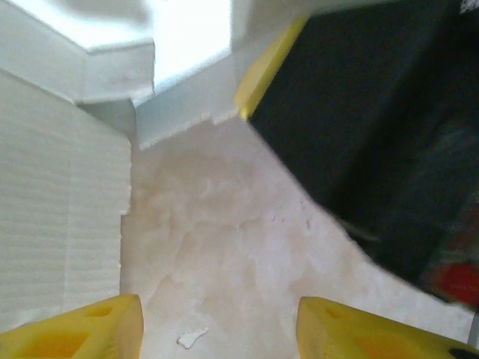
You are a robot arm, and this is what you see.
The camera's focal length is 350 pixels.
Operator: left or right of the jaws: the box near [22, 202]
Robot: left
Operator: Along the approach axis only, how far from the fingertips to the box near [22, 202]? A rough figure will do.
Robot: about 0.04 m
